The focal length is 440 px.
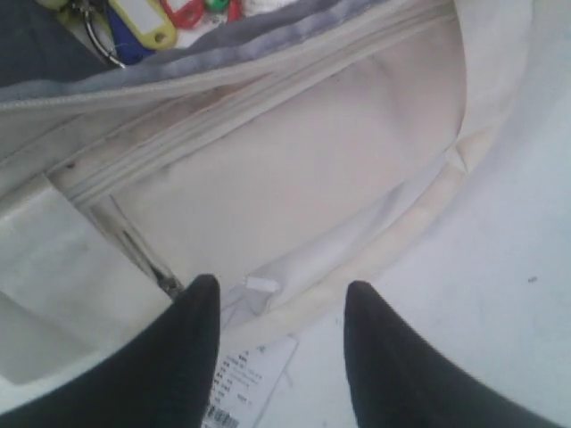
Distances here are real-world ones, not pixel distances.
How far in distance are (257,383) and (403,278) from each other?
0.13 metres

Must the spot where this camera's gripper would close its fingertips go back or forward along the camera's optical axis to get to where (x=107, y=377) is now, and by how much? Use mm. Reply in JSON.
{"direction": "back", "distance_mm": 51}

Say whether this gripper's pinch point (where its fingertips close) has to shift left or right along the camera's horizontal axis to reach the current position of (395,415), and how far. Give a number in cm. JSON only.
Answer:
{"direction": "right", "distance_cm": 1.9}

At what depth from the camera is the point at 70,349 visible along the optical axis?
0.719ft

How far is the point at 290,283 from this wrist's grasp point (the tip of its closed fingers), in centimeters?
19.2

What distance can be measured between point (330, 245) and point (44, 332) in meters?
0.19

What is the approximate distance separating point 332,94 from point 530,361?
24.8cm

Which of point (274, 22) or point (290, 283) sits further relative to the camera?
point (290, 283)

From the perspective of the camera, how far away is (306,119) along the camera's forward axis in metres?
0.22

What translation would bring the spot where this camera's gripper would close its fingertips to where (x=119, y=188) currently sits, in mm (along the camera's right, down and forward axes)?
(-72, -35, 74)

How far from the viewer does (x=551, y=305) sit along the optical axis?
323mm

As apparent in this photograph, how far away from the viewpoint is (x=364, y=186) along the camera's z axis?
0.26 m

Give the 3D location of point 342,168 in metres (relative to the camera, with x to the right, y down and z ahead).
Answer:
(0.032, -0.015, 0.242)

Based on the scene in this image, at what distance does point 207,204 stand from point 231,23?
88 millimetres

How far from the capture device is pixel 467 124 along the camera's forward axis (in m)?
0.25

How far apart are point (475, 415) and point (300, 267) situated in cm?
25.0

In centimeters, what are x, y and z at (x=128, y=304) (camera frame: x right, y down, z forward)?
(-8.0, 5.6, 22.5)

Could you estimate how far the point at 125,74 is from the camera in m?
0.21

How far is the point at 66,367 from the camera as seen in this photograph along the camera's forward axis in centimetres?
22.8

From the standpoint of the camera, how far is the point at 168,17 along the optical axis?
0.841ft

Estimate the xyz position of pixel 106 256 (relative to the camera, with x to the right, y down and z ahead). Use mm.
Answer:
(-81, 28, 202)

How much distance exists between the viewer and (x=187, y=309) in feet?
0.31

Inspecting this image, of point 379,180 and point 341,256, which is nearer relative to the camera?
point 379,180

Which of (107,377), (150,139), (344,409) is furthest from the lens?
(344,409)

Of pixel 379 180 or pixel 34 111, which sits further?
pixel 379 180

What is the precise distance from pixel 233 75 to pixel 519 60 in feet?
0.49

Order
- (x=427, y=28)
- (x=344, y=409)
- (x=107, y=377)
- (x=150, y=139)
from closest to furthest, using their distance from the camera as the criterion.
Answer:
(x=107, y=377) → (x=150, y=139) → (x=427, y=28) → (x=344, y=409)
